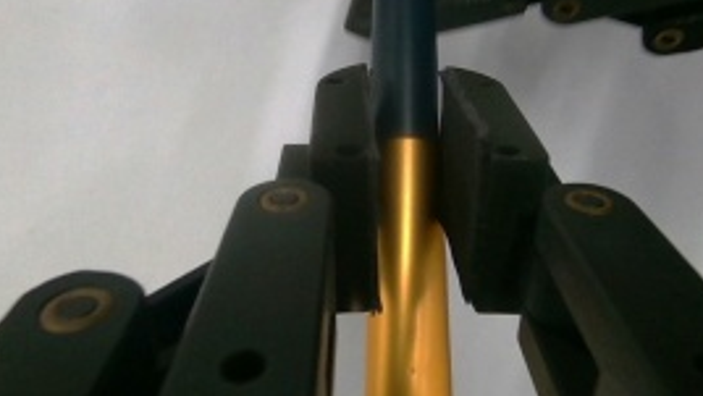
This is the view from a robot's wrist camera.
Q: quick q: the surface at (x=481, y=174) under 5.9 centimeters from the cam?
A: No.
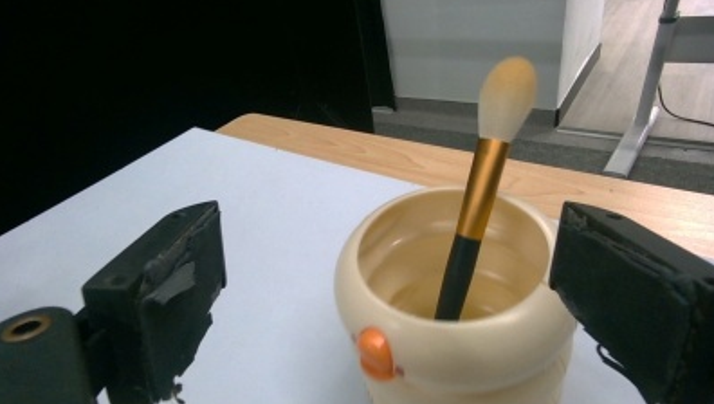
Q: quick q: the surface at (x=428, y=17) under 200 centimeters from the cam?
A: Yes.
